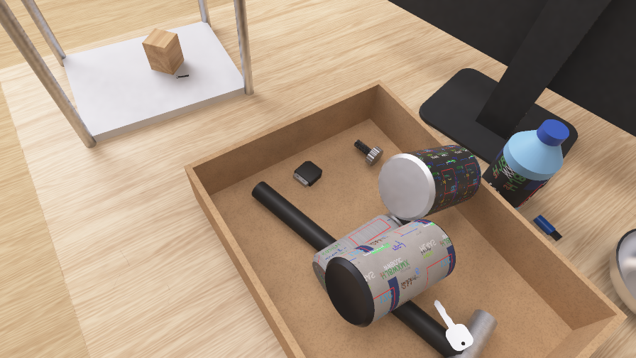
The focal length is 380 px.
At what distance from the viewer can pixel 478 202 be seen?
1.592 ft

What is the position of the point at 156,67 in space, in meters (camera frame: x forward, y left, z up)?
(0.613, 0.259, 0.179)

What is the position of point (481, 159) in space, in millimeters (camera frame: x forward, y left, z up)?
(582, -249, 30)

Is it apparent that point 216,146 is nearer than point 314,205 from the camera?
No

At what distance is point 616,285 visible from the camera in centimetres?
45.3

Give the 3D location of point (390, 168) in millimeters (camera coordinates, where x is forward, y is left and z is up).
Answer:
(422, -79, 11)

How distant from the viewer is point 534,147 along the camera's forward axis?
1.473 feet

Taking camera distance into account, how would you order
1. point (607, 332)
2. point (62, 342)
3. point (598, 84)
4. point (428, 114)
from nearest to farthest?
point (607, 332), point (598, 84), point (428, 114), point (62, 342)

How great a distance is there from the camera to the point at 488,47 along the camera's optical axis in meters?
0.556

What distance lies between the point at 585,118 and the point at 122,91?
761mm

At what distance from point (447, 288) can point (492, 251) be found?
0.087 meters

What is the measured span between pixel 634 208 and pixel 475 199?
266mm

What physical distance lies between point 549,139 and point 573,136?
232 mm

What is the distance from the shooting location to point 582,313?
1.393 feet

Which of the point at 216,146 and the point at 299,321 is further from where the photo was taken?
the point at 216,146

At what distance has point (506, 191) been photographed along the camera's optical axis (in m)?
0.498

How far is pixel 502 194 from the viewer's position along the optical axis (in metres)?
0.505

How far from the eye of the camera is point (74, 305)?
427 mm

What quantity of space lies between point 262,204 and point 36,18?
433 millimetres

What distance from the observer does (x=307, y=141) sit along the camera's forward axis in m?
0.555

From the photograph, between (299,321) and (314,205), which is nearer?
(299,321)

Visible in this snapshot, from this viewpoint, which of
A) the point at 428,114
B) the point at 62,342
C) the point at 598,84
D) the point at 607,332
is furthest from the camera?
the point at 62,342

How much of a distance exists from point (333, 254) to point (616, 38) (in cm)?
41.1
